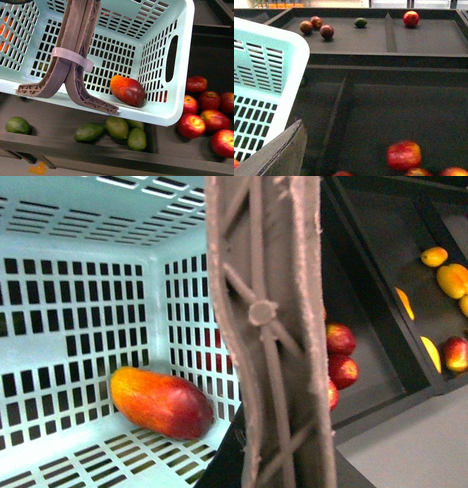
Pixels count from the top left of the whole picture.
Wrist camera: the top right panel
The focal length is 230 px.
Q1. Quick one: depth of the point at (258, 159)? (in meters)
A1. Maybe 0.080 meters.

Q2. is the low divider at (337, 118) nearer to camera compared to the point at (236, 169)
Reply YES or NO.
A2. NO

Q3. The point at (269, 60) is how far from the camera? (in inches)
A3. Close to 16.2 inches.

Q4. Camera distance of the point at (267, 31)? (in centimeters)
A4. The depth is 36.1 centimeters.

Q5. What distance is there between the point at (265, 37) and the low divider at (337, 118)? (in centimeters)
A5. Best guess: 24.4 centimeters.

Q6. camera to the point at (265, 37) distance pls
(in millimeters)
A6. Around 363 millimeters.

